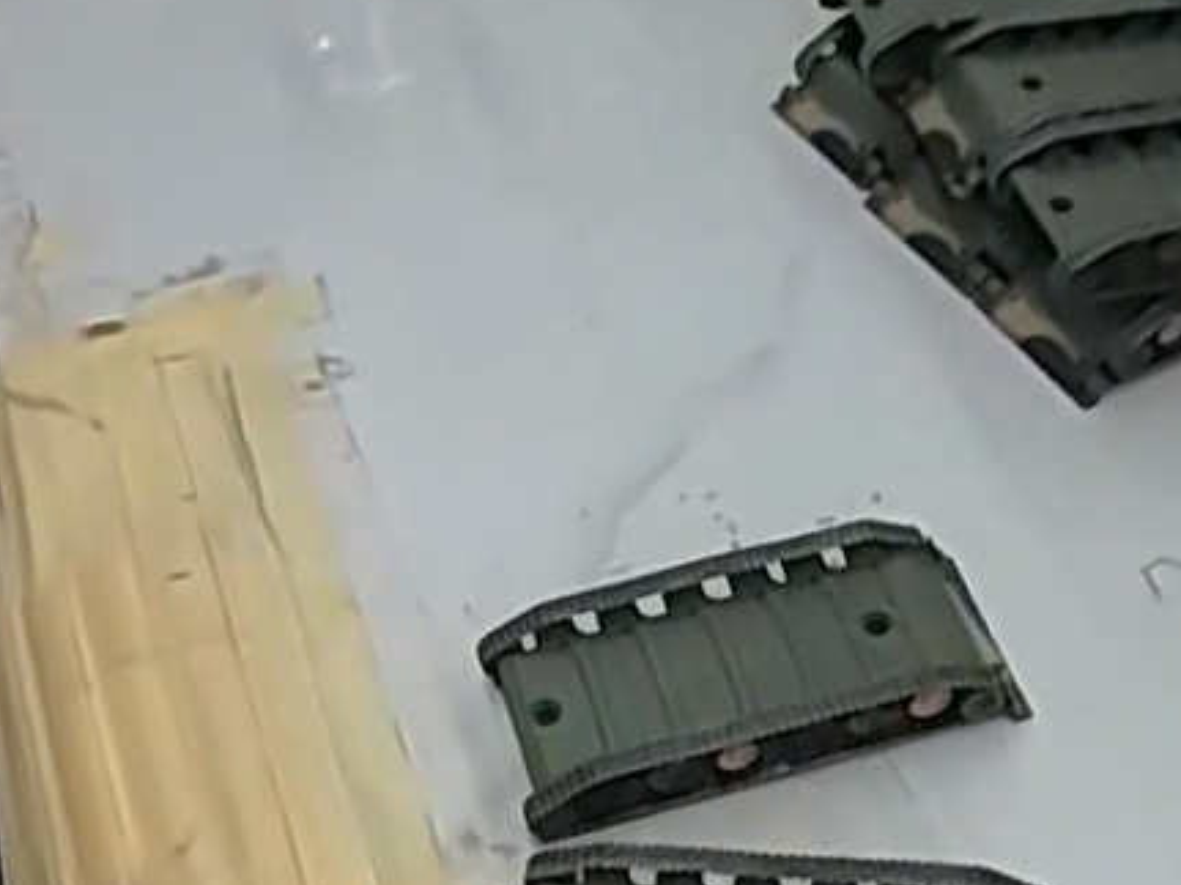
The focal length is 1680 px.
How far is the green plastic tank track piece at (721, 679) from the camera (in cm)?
32.2
